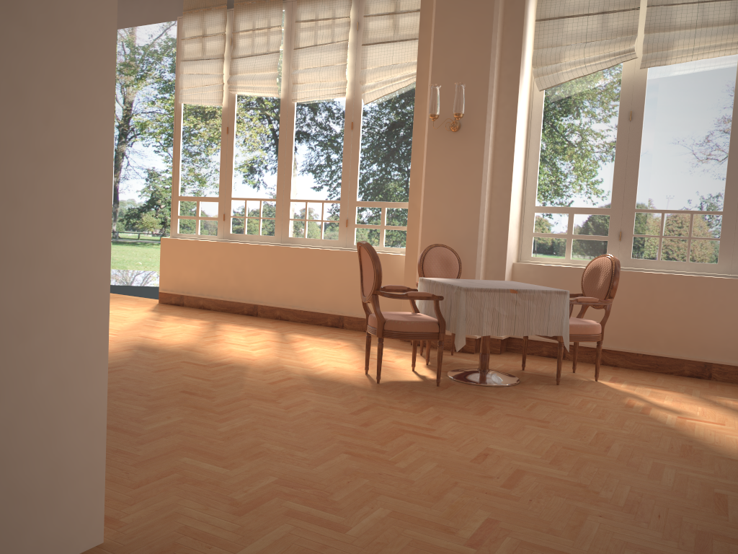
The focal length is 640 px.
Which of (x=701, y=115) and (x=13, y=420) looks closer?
(x=13, y=420)

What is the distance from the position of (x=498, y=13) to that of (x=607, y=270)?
2.35 m

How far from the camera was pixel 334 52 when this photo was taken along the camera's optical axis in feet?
21.6

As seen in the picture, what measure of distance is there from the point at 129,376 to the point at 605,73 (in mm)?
4443

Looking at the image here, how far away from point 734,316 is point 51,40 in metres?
4.92

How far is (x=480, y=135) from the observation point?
5.42m

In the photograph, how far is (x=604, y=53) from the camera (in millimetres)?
5220

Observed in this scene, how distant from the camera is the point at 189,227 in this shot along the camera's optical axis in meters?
7.73

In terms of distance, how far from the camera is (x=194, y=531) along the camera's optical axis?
2.03 m

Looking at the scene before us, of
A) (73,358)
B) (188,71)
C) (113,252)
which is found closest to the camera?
(73,358)

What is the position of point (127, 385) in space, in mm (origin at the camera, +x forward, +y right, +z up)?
(3792, -1435, -597)

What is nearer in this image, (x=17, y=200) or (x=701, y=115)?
(x=17, y=200)

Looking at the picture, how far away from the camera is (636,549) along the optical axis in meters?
2.08

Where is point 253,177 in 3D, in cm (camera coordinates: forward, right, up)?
(724, -131, 122)

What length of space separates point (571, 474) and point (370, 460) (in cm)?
87

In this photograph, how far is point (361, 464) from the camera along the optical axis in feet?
8.87

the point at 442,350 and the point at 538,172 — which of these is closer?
the point at 442,350

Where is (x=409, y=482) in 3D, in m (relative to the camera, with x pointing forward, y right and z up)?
(2.54, 0.16, -0.79)

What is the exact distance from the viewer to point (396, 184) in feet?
20.9

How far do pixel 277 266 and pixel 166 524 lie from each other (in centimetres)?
496

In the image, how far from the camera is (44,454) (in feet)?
5.67

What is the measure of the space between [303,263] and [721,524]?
499cm

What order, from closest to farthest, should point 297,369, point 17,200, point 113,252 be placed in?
point 17,200, point 297,369, point 113,252
